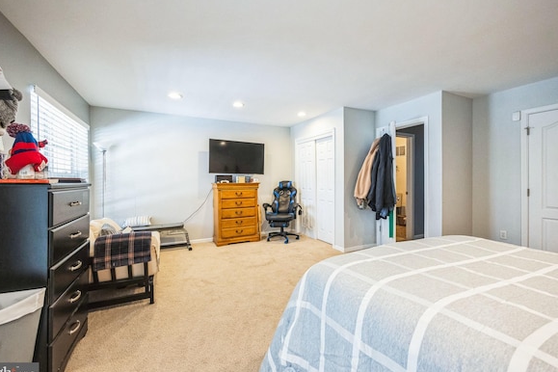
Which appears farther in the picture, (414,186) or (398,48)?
(414,186)

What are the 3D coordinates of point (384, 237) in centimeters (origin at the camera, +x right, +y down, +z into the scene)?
(170, 83, 401)

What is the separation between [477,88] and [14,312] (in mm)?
4381

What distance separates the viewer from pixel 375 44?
6.61 ft

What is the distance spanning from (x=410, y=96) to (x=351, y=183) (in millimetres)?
1483

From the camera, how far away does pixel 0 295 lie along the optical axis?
1.11 m

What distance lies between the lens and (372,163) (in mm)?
3760

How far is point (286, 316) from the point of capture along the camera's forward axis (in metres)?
1.29

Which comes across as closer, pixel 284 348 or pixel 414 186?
pixel 284 348

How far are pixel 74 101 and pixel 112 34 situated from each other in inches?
71.8

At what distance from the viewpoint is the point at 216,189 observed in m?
4.32

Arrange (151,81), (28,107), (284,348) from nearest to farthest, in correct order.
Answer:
(284,348) < (28,107) < (151,81)

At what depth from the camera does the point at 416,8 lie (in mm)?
1569

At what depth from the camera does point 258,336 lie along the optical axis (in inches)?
71.9

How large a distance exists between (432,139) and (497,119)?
2.80 feet

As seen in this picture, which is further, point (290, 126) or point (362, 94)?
point (290, 126)

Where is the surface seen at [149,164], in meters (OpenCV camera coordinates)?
(-2.17, -0.37, 4.16)

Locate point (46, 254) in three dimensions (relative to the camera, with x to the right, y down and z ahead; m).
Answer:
(-1.13, 0.33, 1.22)

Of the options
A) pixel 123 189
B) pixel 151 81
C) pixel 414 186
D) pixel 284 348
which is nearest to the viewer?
pixel 284 348

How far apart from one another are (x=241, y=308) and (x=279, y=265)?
1121 mm

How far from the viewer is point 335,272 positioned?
3.88ft

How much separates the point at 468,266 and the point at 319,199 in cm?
334

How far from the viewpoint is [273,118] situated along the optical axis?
4488 millimetres
